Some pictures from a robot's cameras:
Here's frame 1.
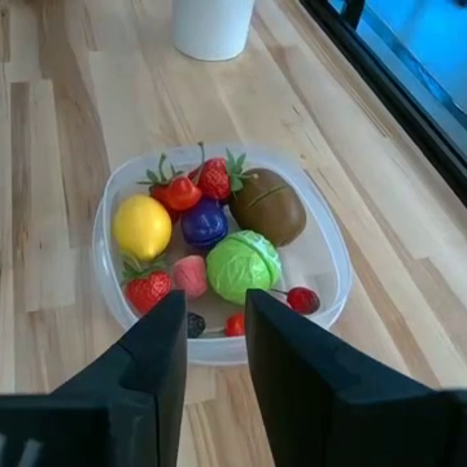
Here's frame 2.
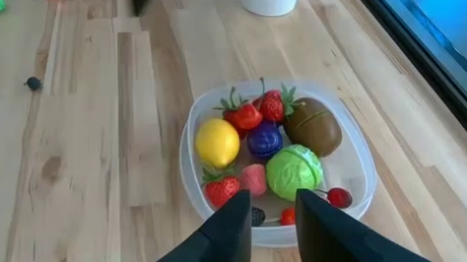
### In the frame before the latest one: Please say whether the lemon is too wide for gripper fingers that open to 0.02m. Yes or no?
Yes.

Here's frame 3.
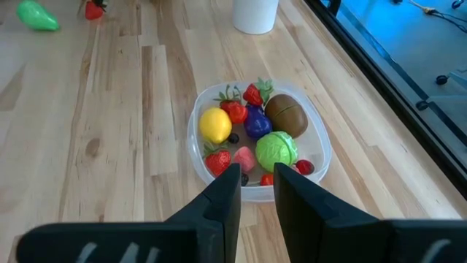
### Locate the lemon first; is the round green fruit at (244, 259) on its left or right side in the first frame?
right

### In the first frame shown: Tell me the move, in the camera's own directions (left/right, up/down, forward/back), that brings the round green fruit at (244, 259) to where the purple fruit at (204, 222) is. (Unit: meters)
0.026 left / 0.027 up / 0.024 forward

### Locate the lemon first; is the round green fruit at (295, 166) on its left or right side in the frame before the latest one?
right

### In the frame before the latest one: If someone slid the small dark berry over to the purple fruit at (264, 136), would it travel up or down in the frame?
up

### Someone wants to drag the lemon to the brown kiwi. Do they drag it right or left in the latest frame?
right

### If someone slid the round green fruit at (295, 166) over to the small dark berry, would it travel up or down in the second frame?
down

